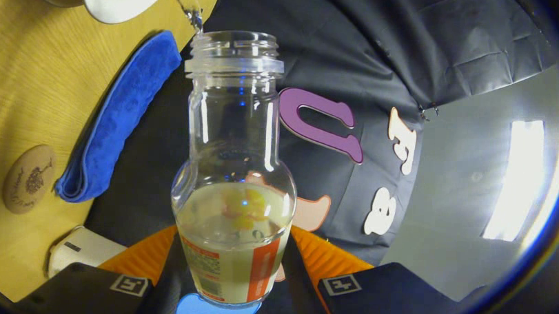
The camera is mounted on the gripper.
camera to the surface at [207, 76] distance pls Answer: 75 mm
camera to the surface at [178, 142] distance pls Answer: 526 mm
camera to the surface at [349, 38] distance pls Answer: 740 mm
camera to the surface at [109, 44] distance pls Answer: 173 mm
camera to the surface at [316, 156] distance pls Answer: 730 mm
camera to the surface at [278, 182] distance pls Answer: 96 mm
